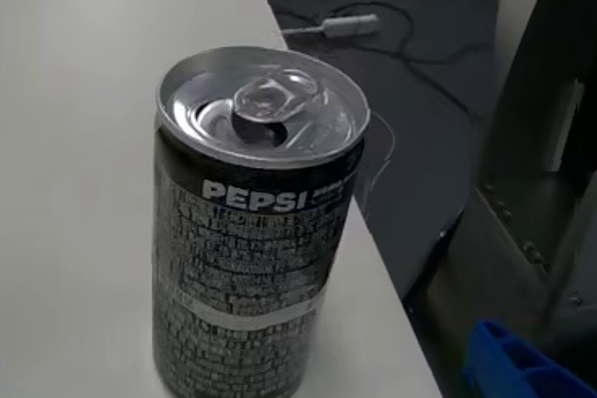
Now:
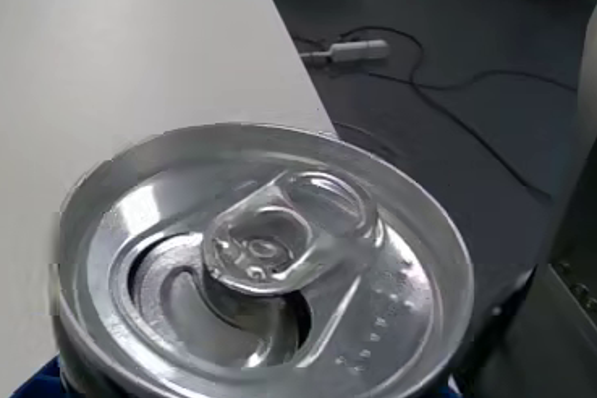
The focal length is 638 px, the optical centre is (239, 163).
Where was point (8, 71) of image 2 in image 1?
[36, 35]
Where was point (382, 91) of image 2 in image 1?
[373, 65]
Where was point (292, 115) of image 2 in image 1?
hidden
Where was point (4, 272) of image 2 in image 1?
[46, 177]
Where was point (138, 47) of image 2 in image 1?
[140, 15]
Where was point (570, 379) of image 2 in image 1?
[491, 279]
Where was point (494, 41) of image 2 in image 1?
[483, 15]
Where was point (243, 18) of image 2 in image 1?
out of view
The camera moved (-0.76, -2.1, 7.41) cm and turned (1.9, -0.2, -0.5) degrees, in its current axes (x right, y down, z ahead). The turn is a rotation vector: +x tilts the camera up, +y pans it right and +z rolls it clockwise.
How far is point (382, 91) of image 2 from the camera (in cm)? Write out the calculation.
Same point in image 1: (373, 65)
Lens distortion: small
Without the rotation = (373, 65) rotated by (-1.9, 0.2, 0.5) degrees = (375, 88)
Shift in x = 375 - 382 = -7 px, too small to triangulate
Depth by eye ≈ 208.8 cm
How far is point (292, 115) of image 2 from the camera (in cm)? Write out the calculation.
Same point in image 1: hidden, so can't triangulate
Depth by eye ≈ 30.4 cm
